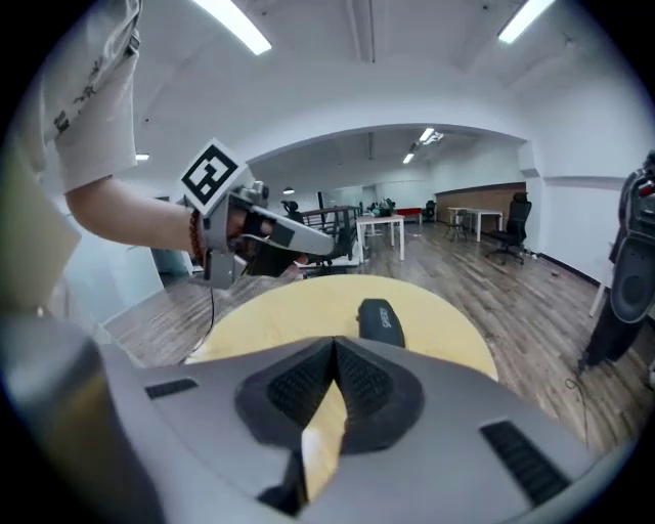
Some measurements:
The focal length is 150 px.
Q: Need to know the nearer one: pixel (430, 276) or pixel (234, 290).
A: The nearer one is pixel (430, 276).
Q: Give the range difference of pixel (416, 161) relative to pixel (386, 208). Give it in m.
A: The gap is 2.34 metres.
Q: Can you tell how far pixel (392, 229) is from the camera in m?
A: Depth: 3.56 metres.
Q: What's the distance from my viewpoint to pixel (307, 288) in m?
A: Somewhere near 0.49 metres.
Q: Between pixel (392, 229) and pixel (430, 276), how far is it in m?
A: approx 1.93 metres
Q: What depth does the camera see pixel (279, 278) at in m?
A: Roughly 2.53 metres from the viewpoint.
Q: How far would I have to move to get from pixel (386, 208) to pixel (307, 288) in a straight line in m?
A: Estimated: 2.48 metres.
